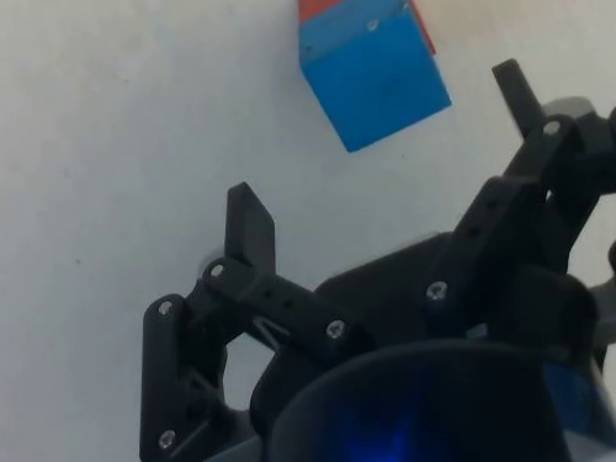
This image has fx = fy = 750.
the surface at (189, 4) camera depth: 40.0 cm
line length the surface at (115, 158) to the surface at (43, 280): 11.3 cm
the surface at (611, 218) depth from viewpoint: 48.9 cm
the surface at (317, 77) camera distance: 31.8 cm
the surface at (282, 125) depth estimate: 44.2 cm
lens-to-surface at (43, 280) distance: 50.6 cm
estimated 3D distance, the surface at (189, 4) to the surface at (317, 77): 11.9 cm
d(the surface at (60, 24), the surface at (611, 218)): 35.3 cm
